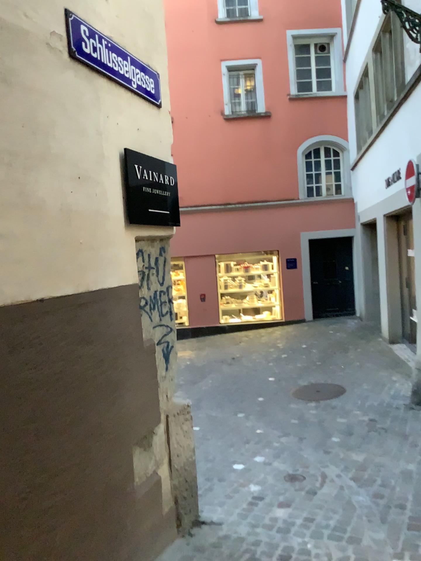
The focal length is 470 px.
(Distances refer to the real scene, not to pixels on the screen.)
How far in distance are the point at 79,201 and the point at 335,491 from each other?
9.32 feet

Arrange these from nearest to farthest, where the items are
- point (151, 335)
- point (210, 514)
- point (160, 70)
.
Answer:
point (151, 335) < point (160, 70) < point (210, 514)

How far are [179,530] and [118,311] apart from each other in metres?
1.57

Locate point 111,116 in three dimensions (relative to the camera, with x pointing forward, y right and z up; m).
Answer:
(2.41, -0.51, 0.82)

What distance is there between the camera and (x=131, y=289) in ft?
8.28

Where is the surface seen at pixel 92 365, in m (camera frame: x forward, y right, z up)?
(2.15, -0.54, -0.42)

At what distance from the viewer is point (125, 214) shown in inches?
97.9

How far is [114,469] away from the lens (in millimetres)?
2275

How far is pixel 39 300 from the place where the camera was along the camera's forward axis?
185 centimetres

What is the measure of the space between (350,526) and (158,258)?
2102 millimetres

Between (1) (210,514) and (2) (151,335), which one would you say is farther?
(1) (210,514)

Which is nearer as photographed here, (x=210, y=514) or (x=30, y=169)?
(x=30, y=169)

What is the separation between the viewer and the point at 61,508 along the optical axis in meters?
1.91

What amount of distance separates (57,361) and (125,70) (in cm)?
159

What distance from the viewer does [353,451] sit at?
4.22 metres

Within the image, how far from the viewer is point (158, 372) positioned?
2715 mm

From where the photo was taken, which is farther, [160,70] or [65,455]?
[160,70]

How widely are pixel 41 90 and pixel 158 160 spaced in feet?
3.20

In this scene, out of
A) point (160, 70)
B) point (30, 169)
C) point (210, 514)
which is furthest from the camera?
point (210, 514)

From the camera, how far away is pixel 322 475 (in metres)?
3.78

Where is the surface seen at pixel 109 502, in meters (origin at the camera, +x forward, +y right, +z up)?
(2.22, -0.48, -1.08)

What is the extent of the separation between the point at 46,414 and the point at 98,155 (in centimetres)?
123

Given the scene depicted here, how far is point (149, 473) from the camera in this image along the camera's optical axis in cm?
263
